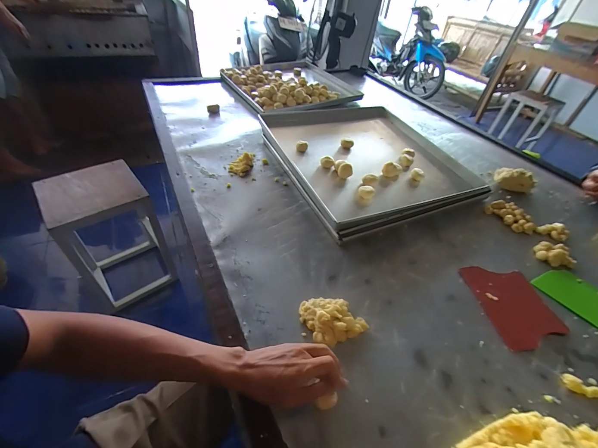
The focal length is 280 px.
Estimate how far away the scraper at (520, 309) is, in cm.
54.2
